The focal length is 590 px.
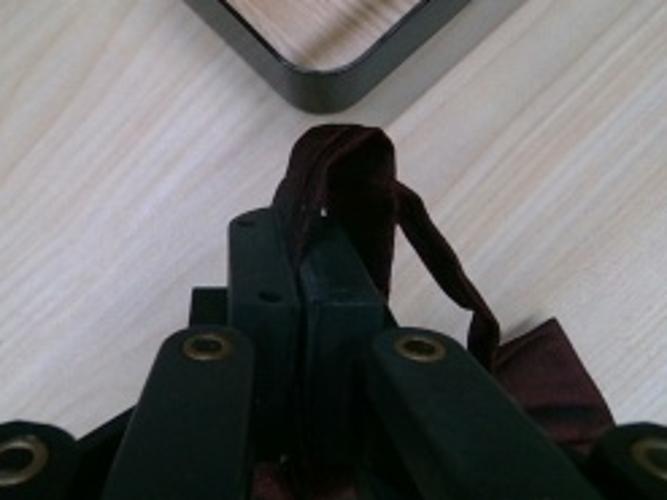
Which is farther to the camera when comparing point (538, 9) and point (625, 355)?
point (538, 9)

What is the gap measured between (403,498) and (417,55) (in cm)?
17.1

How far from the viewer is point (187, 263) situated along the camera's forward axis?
19.7 cm

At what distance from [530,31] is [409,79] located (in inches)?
1.74

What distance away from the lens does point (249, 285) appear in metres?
0.089

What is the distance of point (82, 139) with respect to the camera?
8.16 inches

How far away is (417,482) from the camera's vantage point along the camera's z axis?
6.6cm

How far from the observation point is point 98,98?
0.211 m

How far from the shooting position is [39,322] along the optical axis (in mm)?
193

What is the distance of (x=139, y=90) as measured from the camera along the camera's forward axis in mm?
211

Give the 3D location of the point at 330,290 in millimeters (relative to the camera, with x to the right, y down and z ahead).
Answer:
(-1, 6, 87)

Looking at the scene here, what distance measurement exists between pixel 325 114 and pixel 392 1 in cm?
4.4

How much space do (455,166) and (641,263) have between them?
64 mm

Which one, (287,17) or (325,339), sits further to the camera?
(287,17)

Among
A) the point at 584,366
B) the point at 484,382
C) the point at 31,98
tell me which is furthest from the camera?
the point at 31,98

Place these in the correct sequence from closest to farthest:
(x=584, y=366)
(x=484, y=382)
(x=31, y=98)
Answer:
(x=484, y=382) < (x=584, y=366) < (x=31, y=98)

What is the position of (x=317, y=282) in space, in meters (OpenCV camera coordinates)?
(-0.003, 0.005, 0.089)

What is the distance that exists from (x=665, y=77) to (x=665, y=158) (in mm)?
28

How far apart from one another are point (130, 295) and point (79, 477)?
0.145 meters

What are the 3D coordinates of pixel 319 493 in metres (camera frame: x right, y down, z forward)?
(-0.002, 0.037, 0.090)

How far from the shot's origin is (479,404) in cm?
6.9

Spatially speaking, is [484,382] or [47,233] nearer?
[484,382]

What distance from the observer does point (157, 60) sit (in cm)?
21.4
